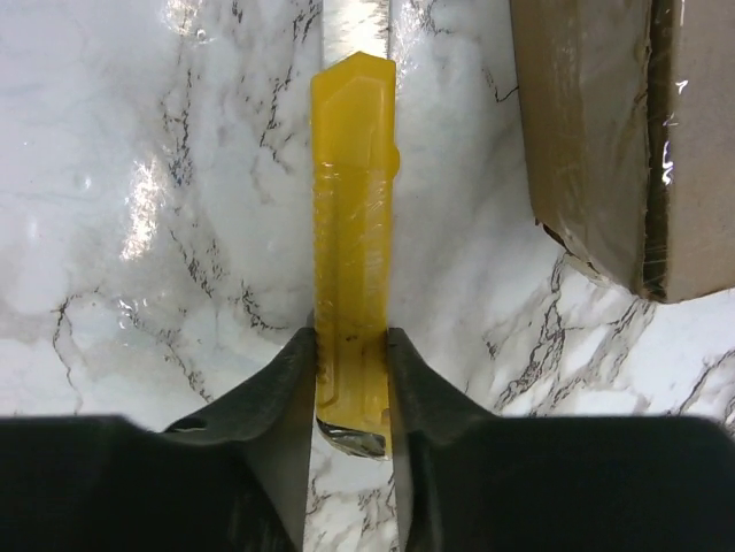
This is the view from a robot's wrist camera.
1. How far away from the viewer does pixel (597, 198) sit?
Approximately 10 cm.
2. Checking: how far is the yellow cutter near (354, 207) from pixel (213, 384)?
Approximately 8 cm.
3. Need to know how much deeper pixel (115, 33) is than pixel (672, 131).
Approximately 4 cm.
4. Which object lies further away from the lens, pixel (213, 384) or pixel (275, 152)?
Pixel (213, 384).
